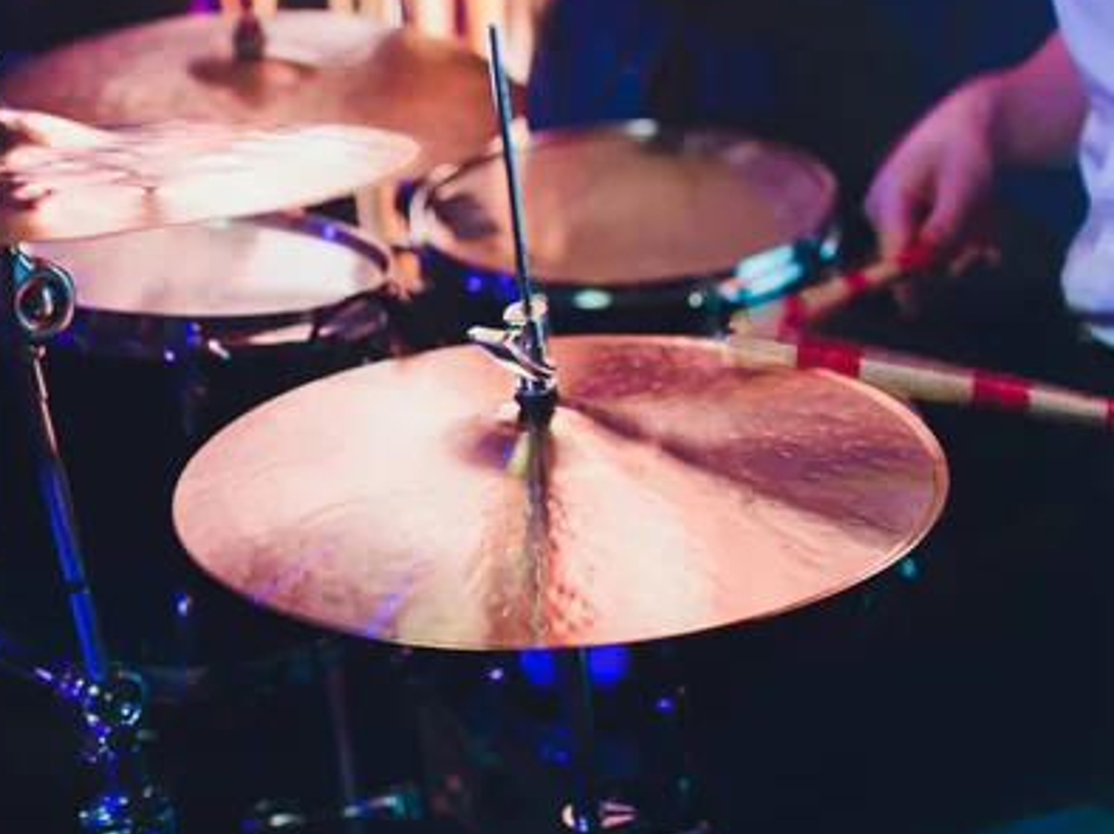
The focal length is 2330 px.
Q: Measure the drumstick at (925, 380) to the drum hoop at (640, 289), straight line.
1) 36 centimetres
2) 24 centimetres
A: 1) 36 centimetres
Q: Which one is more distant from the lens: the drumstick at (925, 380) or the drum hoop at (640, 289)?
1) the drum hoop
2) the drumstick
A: 1) the drum hoop
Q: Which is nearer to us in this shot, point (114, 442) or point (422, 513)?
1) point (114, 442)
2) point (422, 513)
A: 2) point (422, 513)
